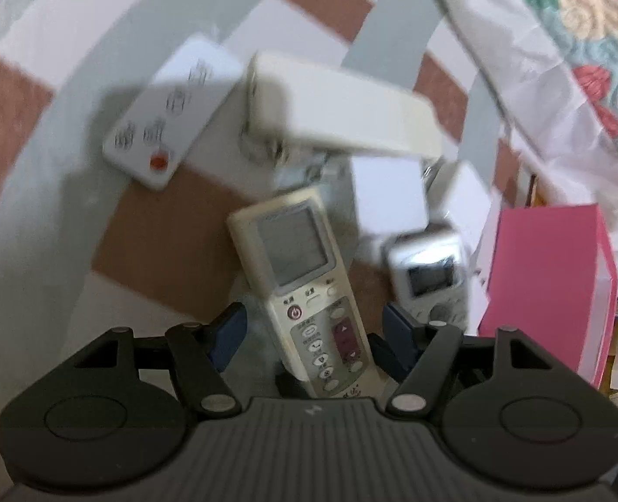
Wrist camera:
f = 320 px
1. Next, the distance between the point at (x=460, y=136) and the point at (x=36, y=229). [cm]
31.6 centimetres
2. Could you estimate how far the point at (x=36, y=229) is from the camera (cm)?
11.4 centimetres
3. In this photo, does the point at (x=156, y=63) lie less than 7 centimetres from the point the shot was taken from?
No
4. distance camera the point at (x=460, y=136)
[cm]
25.9 centimetres
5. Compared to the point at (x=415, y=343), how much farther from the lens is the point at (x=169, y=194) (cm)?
4.0 centimetres
